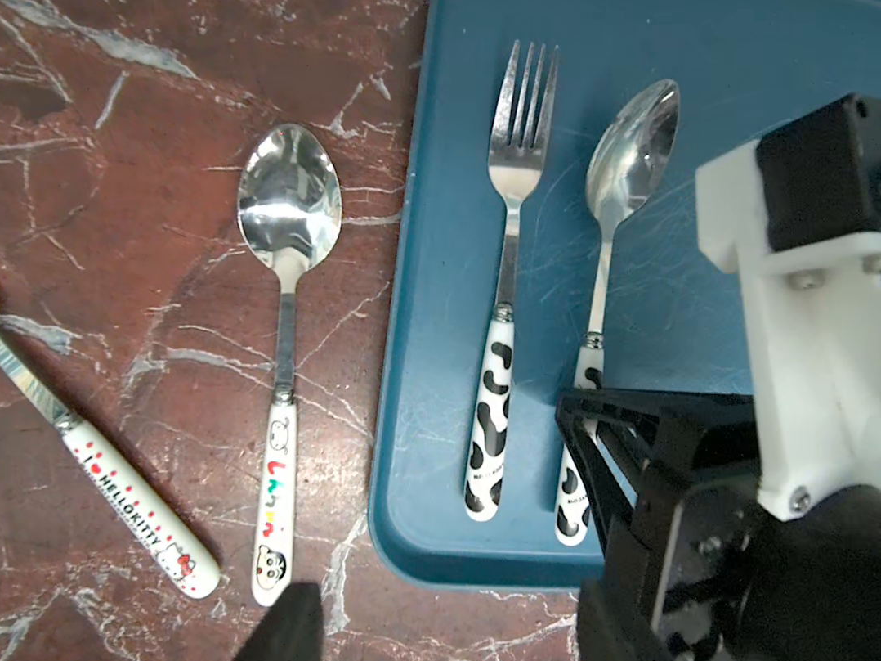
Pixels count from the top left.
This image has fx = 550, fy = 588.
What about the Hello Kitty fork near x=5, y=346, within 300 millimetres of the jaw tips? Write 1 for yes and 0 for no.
1

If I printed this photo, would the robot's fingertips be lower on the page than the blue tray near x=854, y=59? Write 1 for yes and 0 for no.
1

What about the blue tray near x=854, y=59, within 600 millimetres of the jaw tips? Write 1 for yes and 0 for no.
1

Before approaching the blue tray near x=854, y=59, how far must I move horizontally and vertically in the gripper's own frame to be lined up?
right by 181 millimetres / up by 64 millimetres

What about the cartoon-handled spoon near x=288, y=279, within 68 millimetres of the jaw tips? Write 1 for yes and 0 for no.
0

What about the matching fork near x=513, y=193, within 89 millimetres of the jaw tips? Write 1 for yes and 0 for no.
0

